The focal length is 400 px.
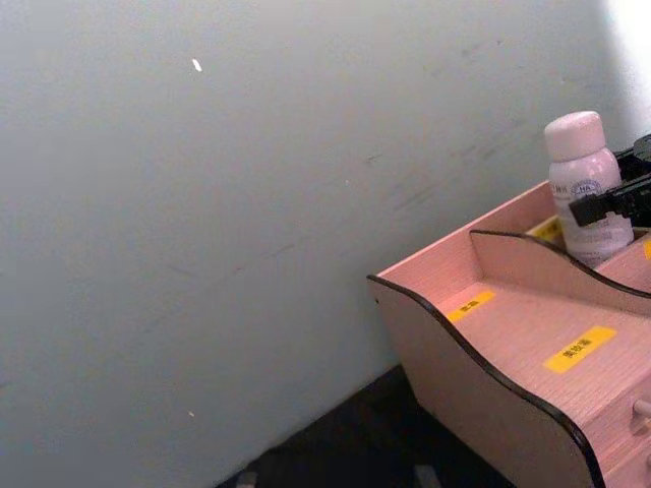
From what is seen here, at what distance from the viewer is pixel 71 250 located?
0.324 meters

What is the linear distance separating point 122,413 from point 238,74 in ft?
1.056

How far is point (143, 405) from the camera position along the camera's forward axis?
0.371 m

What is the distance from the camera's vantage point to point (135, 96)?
1.037ft

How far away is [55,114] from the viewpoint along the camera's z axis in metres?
0.301

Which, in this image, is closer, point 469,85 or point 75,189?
point 75,189

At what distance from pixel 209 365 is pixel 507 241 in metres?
0.296

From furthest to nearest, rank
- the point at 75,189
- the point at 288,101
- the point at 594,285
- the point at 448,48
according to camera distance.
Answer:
the point at 448,48, the point at 288,101, the point at 75,189, the point at 594,285

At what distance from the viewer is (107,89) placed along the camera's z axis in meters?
0.309

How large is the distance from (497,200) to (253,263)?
28.3cm

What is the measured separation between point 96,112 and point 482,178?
1.240ft

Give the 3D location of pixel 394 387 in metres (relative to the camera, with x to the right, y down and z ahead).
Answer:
(0.072, 0.160, 0.428)

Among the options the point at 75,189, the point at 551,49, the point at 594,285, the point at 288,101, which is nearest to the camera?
the point at 594,285

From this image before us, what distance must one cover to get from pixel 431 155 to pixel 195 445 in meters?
0.379

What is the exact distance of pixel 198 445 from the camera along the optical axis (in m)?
0.398

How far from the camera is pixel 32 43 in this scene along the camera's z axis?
28.7 cm

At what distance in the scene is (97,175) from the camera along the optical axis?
12.55 inches

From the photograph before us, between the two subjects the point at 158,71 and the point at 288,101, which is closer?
the point at 158,71

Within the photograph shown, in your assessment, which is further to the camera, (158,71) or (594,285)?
(158,71)

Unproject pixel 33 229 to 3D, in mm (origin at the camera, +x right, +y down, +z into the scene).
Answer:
(-231, -7, 312)

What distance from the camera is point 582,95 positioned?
1.526 feet

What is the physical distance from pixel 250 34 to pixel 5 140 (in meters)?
0.204

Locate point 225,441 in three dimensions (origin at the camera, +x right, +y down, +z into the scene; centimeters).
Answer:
(-10.4, 20.8, 40.6)
